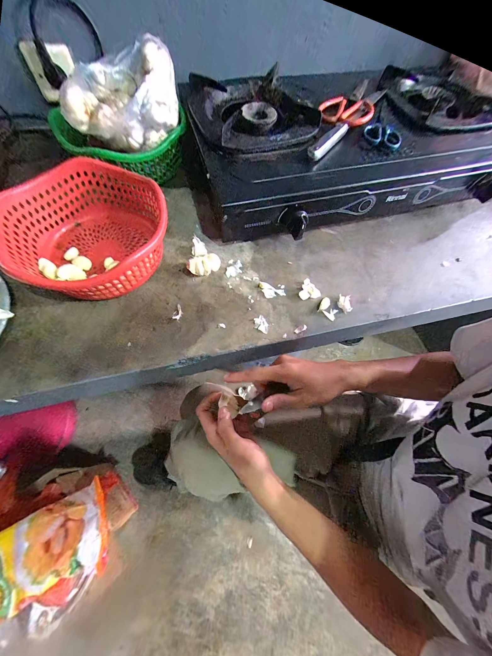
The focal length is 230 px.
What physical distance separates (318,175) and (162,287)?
316mm

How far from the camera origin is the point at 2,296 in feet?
1.077

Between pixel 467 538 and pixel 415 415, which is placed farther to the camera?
pixel 415 415

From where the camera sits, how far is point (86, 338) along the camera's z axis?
1.116 feet

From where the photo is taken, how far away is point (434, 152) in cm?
42.1

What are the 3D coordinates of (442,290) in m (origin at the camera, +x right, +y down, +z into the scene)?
(0.349, -0.067, 0.416)

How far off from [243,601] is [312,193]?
1212 millimetres

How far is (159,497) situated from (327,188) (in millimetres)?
1118

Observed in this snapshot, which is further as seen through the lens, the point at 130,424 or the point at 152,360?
the point at 130,424

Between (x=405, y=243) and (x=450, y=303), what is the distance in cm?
14.0

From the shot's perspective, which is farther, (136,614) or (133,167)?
(136,614)

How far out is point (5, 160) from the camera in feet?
1.446

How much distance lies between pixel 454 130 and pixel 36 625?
1.383m

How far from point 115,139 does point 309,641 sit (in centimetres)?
144.4

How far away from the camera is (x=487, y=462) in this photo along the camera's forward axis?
0.808ft

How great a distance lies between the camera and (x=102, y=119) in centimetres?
37.6

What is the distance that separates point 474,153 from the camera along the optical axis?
426mm

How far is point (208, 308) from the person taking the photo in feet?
1.224

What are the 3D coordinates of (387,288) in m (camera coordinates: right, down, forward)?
(0.247, -0.069, 0.408)

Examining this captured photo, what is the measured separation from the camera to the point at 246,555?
2.732 feet

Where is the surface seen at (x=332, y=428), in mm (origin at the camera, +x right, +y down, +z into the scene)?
(165, 192, 448)

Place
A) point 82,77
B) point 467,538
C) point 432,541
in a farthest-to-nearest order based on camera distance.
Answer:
point 82,77, point 432,541, point 467,538

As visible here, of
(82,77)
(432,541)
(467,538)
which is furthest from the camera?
(82,77)
